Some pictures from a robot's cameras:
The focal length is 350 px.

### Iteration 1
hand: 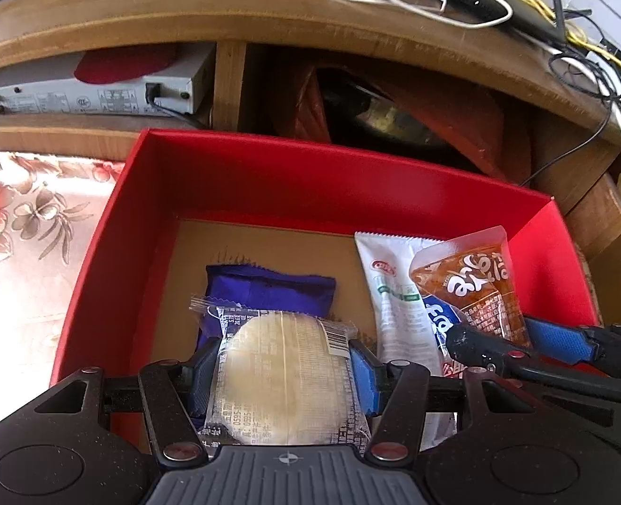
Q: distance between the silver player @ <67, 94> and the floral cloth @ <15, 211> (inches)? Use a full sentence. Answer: Going straight from the silver player @ <67, 94> to the floral cloth @ <15, 211> covers 4.0 inches.

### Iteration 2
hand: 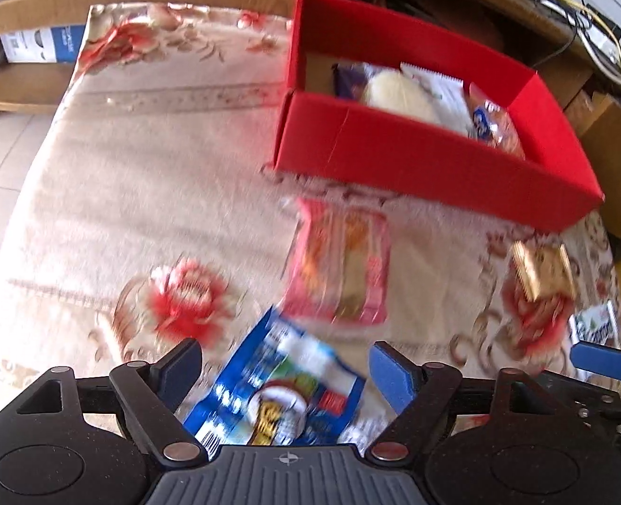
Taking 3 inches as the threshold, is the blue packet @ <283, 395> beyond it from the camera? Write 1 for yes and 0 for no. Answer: 1
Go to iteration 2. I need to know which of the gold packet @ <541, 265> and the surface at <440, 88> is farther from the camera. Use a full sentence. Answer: From the camera's viewpoint, the farther of the gold packet @ <541, 265> and the surface at <440, 88> is the surface at <440, 88>.
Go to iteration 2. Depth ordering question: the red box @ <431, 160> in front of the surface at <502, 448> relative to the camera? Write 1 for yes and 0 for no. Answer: 0

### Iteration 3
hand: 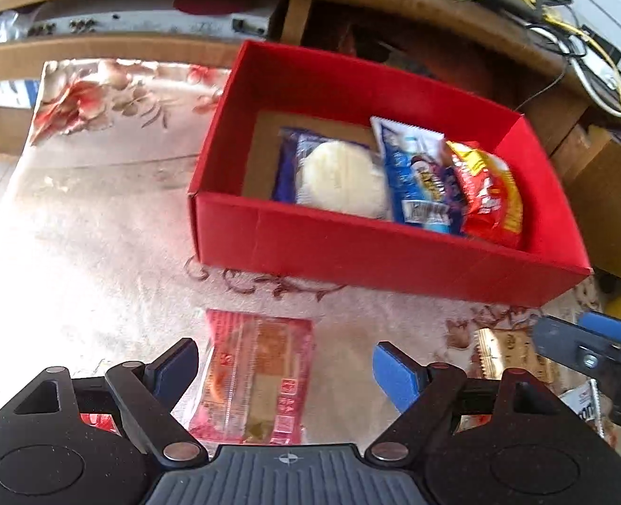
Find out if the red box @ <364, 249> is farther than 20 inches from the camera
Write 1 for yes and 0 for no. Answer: 0
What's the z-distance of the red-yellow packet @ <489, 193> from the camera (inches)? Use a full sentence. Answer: The picture puts the red-yellow packet @ <489, 193> at a depth of 9.2 inches.
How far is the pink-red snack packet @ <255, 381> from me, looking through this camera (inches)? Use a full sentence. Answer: The pink-red snack packet @ <255, 381> lies at roughly 6.4 inches from the camera.
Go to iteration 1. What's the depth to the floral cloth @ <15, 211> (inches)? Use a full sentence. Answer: The floral cloth @ <15, 211> has a depth from the camera of 8.0 inches.

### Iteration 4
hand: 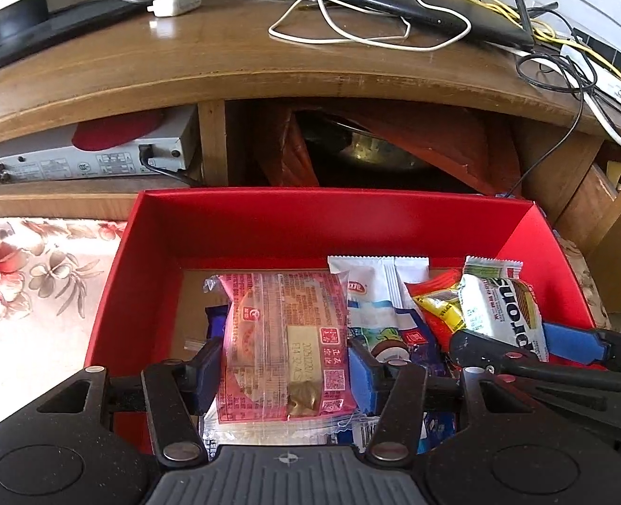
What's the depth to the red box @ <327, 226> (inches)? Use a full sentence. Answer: Relative to the camera, the red box @ <327, 226> sits at a depth of 9.1 inches.
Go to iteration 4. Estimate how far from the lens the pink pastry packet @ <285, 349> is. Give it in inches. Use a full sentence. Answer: The pink pastry packet @ <285, 349> sits 5.3 inches from the camera.
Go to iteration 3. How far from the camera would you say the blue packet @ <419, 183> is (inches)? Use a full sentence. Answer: The z-distance from the camera to the blue packet @ <419, 183> is 9.3 inches.
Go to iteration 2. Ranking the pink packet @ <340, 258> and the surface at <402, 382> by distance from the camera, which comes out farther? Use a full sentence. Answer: Of the pink packet @ <340, 258> and the surface at <402, 382>, the one farther from the camera is the pink packet @ <340, 258>.
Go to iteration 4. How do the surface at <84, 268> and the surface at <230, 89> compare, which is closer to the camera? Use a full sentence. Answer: Between the surface at <84, 268> and the surface at <230, 89>, the one more in the foreground is the surface at <230, 89>.
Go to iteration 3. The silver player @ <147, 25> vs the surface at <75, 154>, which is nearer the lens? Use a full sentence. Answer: Of the two, the silver player @ <147, 25> and the surface at <75, 154>, the one nearest the camera is the surface at <75, 154>.
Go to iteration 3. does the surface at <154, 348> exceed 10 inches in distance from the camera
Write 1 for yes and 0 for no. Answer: 0
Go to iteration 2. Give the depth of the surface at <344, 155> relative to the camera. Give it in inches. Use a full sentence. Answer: The camera sees the surface at <344, 155> at a depth of 8.7 inches.
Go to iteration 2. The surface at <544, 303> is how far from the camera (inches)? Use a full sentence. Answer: The surface at <544, 303> is at a depth of 9.7 inches.
